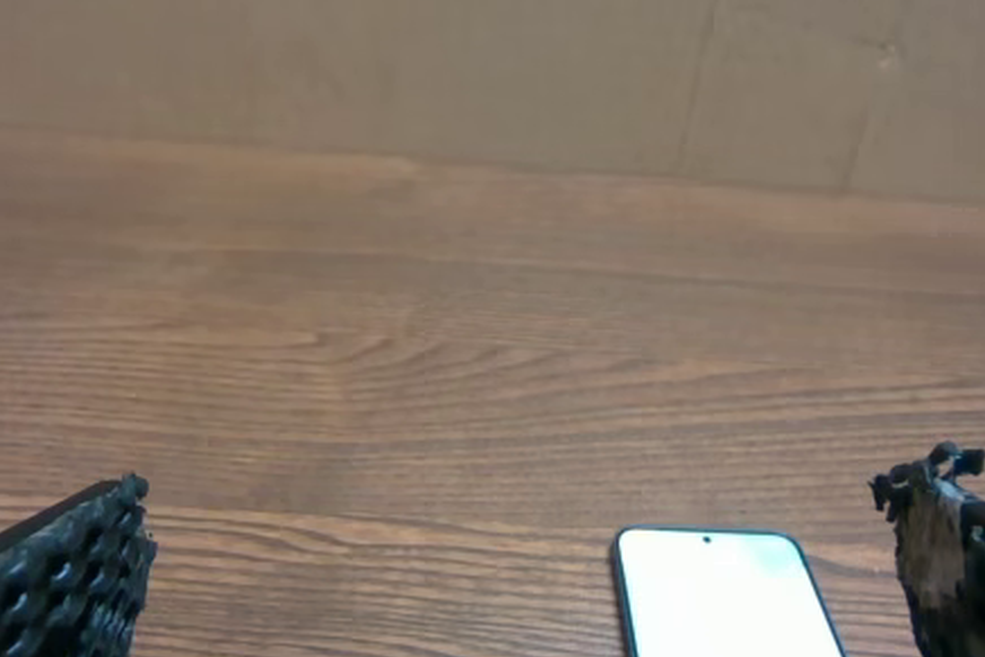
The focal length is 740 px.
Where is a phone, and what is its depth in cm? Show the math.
Position in the image: (719, 601)
Edge pixels: (620, 597), (818, 597)
Size in the image = 818 − 620 = 198 px
Physical size ≈ 7.6 cm
Distance from the camera = focal length × physical size / size in the image = 740 × 7.6 / 198 = 28.4 cm
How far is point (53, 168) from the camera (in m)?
0.55
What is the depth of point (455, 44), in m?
0.58
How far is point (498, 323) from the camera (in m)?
0.42
